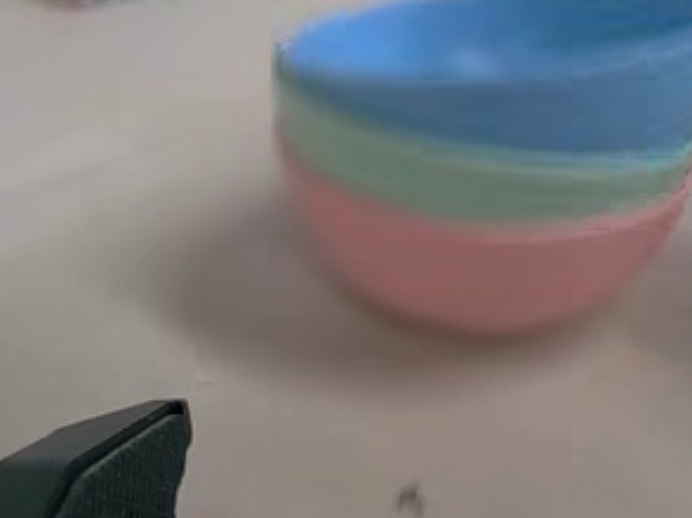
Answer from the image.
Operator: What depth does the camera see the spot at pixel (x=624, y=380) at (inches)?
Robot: Approximately 10.7 in.
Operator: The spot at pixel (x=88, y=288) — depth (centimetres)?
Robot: About 32.6 cm from the camera.
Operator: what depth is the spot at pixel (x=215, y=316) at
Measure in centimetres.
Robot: Roughly 30.8 cm.
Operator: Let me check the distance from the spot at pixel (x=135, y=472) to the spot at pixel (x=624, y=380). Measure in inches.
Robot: Just about 8.4 in.
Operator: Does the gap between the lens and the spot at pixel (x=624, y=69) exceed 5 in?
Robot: Yes
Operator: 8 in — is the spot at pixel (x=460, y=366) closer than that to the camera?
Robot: No
